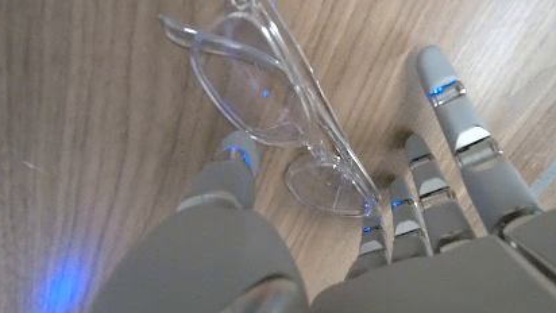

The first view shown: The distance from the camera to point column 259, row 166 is 177 mm.
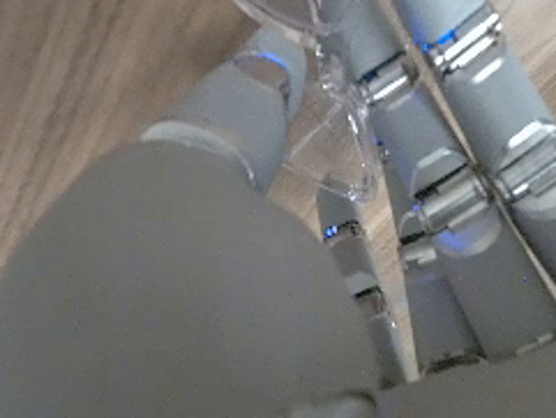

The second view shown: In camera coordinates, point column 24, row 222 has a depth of 192 mm.
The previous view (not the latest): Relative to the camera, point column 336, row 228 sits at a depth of 213 mm.
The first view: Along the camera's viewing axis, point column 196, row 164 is 171 mm out.
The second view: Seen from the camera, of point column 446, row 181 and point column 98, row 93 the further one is point column 98, row 93.
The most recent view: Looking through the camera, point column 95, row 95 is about 163 mm away.
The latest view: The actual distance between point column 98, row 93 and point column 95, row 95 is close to 1 mm.
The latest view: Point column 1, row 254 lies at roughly 202 mm from the camera.
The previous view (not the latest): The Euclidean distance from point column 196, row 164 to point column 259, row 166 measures 33 mm.
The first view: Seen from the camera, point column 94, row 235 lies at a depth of 187 mm.
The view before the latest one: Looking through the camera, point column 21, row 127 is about 152 mm away.
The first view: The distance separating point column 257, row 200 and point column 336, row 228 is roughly 64 mm.
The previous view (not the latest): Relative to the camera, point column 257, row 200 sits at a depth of 189 mm.
